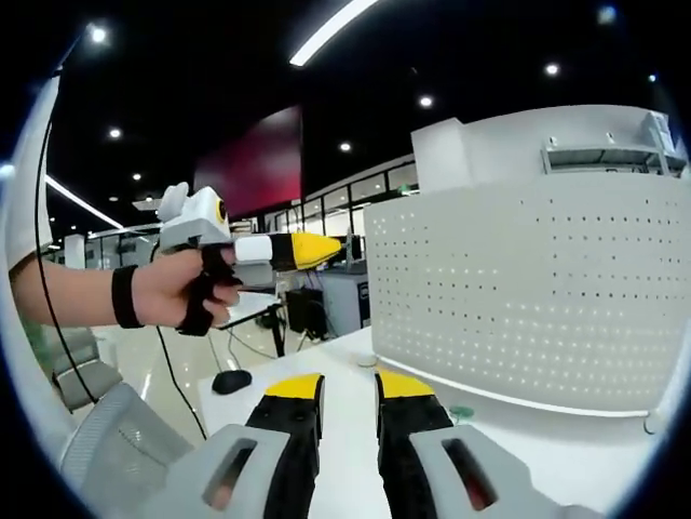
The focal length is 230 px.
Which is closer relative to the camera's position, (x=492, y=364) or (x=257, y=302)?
(x=492, y=364)

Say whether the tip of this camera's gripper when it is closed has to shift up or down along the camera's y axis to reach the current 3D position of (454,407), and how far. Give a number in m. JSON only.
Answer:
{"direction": "down", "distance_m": 0.176}

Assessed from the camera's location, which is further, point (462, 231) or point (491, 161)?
point (491, 161)

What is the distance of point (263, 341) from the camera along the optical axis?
2.585 metres

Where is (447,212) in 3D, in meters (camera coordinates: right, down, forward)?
(0.168, -0.094, 0.358)

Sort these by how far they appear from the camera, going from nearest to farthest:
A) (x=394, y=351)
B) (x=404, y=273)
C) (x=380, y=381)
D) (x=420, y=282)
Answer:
(x=380, y=381)
(x=420, y=282)
(x=404, y=273)
(x=394, y=351)

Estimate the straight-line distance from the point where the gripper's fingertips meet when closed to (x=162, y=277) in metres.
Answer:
0.186

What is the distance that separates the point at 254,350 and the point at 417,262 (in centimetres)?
241.3

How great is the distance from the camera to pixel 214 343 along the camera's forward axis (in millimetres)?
2479

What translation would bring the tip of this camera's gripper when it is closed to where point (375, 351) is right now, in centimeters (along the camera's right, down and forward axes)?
(5.4, 15.9, 42.2)

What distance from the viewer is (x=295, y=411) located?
67 mm

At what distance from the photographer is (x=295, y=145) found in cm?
61.1

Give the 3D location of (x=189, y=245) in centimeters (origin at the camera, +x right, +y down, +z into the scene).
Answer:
(-14.9, -2.0, 17.4)

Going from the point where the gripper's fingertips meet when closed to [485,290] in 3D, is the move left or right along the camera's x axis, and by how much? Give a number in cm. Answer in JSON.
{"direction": "right", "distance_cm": 20.8}

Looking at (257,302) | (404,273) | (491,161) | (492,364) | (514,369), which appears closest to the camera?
(514,369)

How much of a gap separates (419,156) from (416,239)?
9.058 ft

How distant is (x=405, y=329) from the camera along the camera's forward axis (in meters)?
0.465

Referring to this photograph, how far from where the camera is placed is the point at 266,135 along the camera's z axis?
0.648 m

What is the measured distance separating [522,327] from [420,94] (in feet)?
10.063

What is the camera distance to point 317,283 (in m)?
2.764

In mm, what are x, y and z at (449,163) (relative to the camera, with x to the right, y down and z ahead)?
(1204, -1243, 2351)

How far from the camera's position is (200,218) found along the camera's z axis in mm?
175

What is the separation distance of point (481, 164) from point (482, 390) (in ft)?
9.181

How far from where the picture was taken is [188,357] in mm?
2031

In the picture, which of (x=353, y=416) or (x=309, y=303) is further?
(x=309, y=303)

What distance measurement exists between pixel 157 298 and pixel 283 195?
0.549 meters

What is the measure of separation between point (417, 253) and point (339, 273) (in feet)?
7.475
